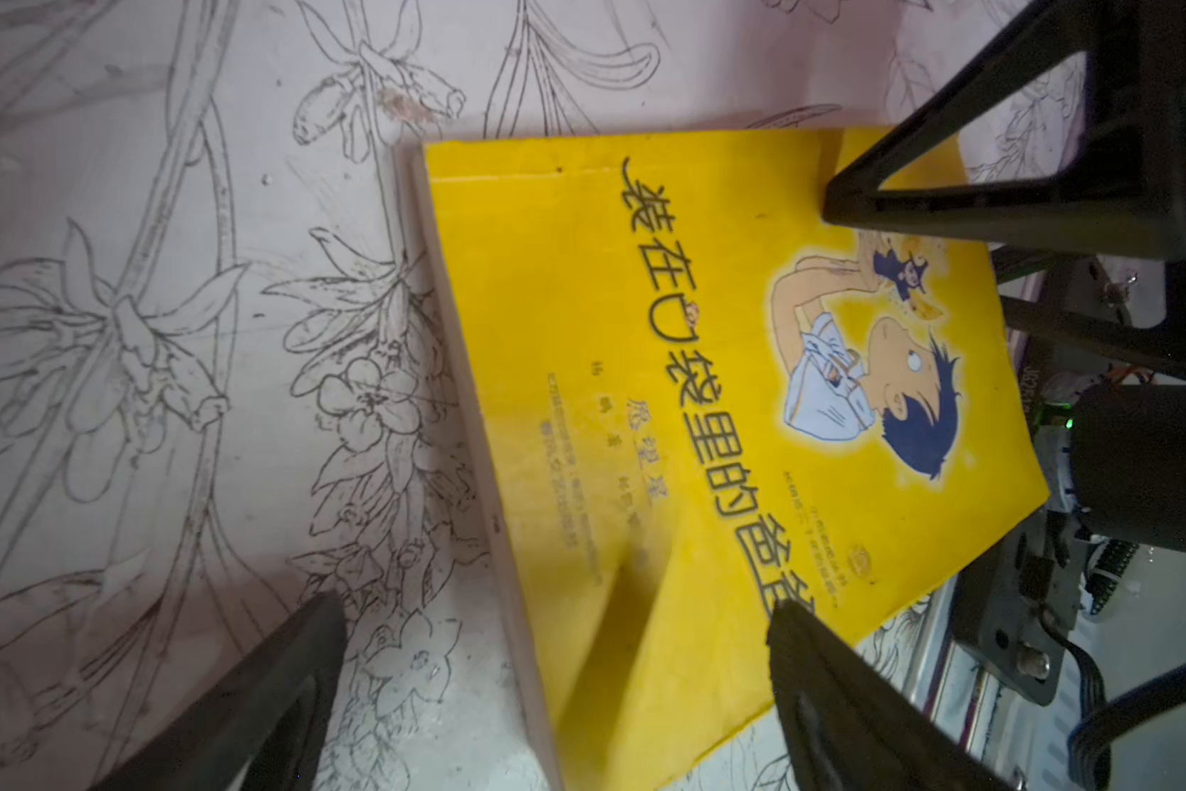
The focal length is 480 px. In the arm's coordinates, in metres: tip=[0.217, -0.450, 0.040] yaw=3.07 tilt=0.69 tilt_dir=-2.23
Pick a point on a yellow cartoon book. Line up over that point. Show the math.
Yellow cartoon book: pixel (739, 386)
Spot straight below the gripper: (537, 619)
Gap right in the image ≈ 0.062 m
Gap up in the image ≈ 0.046 m
Image right, in the arm's axes = (cos(yaw), sin(yaw)) = (cos(3.07), sin(3.07)) = (-0.997, 0.072)
Image up, in the arm's axes = (-sin(yaw), cos(yaw)) = (-0.072, -0.997)
Move = gap right × image right + gap up × image up = 0.062 × (-0.997, 0.072) + 0.046 × (-0.072, -0.997) = (-0.065, -0.041) m
New position = tip + move = (0.217, -0.450) + (-0.065, -0.041) = (0.152, -0.491) m
Length of the move = √((-0.065)² + (-0.041)²) = 0.077 m
Lined up before the move (within 0.02 m)? 0.077 ≥ 0.02, so no
